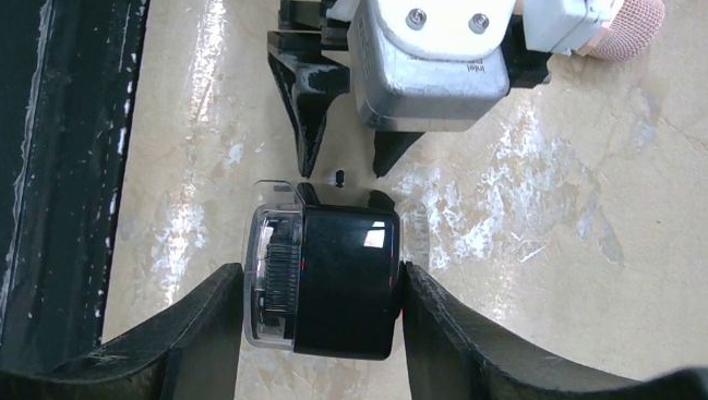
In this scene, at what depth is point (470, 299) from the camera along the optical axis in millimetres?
315

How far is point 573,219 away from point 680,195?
7.5 centimetres

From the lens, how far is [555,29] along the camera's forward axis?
0.135m

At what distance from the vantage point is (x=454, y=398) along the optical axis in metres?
0.089

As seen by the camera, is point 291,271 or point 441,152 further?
point 441,152

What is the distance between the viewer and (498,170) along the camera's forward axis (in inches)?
12.75

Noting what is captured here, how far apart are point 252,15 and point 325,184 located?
127 millimetres

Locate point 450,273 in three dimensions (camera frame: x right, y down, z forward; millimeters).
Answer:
(63, 49, 316)

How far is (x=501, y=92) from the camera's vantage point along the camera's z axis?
0.141 m

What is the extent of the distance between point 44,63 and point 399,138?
0.244m

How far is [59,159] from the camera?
0.306 m

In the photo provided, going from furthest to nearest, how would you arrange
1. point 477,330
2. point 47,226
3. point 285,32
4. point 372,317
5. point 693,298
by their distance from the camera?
point 693,298, point 47,226, point 285,32, point 372,317, point 477,330

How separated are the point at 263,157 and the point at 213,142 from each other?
0.036m

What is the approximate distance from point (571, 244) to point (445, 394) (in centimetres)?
26.0

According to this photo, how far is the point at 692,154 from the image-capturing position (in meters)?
0.332

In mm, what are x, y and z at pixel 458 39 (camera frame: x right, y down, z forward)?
(29, -45, 137)

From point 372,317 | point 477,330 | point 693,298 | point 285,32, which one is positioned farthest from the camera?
point 693,298

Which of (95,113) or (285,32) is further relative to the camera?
(95,113)

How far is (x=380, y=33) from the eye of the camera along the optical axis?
0.454 feet

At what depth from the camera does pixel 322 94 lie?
0.215 meters

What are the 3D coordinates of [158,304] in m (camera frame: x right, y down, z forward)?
(-0.130, 0.069, 0.304)

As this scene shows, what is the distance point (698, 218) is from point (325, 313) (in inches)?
12.31

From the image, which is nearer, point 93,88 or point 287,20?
point 287,20
